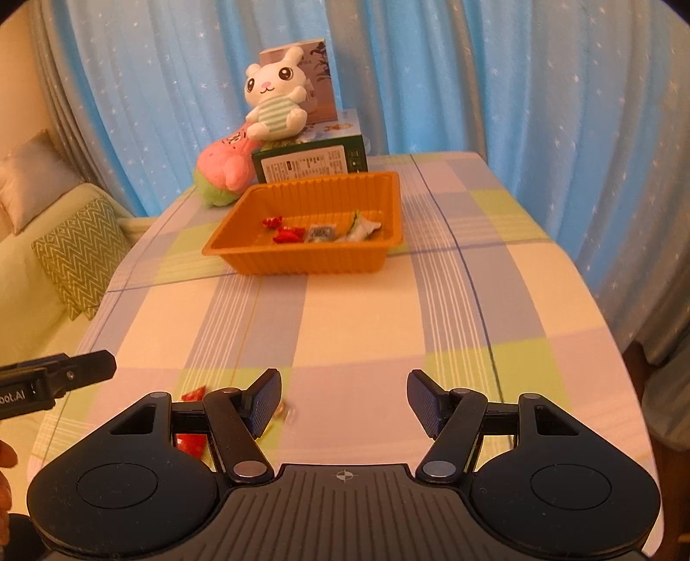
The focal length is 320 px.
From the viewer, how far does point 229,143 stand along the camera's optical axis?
24.14 inches

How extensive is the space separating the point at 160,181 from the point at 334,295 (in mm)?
1173

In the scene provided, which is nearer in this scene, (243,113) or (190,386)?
(190,386)

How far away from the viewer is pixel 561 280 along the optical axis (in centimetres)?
36.7

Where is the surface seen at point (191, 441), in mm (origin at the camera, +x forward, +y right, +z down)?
(272, -151, 141)

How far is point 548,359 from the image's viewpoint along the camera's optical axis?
0.966 ft

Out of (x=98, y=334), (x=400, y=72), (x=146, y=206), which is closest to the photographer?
(x=98, y=334)

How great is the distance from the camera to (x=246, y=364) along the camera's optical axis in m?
0.359

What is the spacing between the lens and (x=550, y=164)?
0.663 metres

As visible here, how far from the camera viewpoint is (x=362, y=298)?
40.5 centimetres

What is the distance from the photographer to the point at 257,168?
538mm

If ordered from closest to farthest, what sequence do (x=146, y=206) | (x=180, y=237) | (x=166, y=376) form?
(x=166, y=376) → (x=180, y=237) → (x=146, y=206)

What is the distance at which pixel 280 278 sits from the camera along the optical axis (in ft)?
1.493

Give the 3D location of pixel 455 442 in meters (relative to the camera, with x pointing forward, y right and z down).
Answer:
(0.066, 0.026, 0.033)

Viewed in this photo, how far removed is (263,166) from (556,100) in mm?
698

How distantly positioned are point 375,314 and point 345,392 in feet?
0.350

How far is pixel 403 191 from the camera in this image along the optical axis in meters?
0.583

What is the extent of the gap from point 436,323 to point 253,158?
1.382 ft

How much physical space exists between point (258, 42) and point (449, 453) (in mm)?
975

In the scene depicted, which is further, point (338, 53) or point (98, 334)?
point (338, 53)

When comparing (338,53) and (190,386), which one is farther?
(338,53)

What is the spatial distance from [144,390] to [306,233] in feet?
1.130

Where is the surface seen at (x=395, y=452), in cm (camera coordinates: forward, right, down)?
(26.3, 4.6, 13.8)
